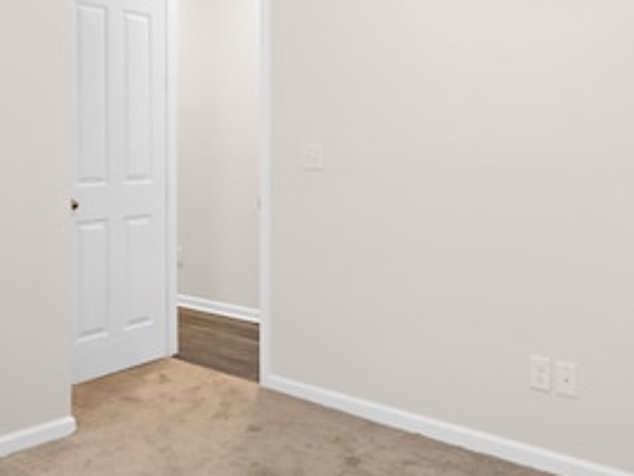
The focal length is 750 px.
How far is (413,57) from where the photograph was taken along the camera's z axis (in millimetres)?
3062

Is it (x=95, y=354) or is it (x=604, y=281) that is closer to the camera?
(x=604, y=281)

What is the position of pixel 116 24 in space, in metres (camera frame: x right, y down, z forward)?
(-1.03, -1.10, 3.68)

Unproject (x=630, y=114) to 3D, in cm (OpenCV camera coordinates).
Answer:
(103, -42, 259)

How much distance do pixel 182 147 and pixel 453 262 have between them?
109 inches

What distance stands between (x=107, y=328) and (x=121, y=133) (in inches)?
39.6

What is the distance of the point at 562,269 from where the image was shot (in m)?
2.79

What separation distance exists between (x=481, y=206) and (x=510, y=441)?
0.87 meters

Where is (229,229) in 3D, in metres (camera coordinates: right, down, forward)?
(-0.60, -0.07, 5.07)

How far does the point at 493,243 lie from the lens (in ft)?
9.62

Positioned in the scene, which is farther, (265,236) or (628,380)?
(265,236)

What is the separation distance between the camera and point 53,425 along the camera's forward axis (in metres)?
2.93

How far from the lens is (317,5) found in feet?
10.9

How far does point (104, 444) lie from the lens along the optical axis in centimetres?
292

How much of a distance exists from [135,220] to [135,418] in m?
1.12

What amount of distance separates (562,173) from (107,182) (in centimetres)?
216

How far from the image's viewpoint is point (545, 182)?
279 centimetres

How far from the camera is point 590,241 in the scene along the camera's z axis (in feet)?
8.93

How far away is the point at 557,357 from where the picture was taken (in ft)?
9.30

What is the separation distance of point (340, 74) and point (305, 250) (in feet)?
2.69

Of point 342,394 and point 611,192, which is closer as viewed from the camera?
point 611,192
